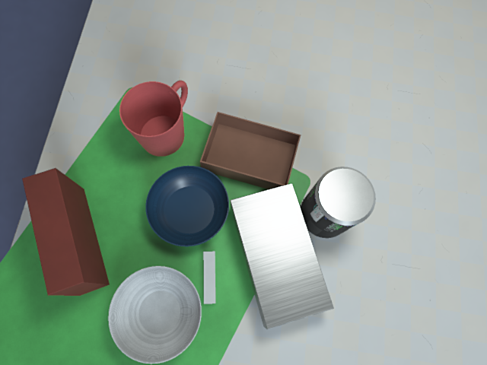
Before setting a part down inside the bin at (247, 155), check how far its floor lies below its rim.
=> 37 millimeters.
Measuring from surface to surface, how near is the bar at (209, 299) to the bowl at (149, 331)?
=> 19 millimeters.
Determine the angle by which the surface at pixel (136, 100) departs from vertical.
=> 4 deg.
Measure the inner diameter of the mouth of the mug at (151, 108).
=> 80 millimeters.
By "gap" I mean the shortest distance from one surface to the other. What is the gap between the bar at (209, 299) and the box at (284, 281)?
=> 38 millimeters.
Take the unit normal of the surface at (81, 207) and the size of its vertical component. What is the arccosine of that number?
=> 90 deg.
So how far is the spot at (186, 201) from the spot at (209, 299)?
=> 141 millimeters.
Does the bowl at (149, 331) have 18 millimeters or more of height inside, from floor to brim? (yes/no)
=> Yes.
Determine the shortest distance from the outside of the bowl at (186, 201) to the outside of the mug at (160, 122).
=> 33 millimeters.
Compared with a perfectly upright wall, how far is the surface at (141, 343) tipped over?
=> 46 deg.
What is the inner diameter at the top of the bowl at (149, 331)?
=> 114 millimeters.
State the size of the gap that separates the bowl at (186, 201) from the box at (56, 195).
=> 79 millimeters.
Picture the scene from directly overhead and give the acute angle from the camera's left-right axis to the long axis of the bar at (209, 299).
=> 88 deg.
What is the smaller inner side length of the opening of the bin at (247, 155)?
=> 79 millimeters.
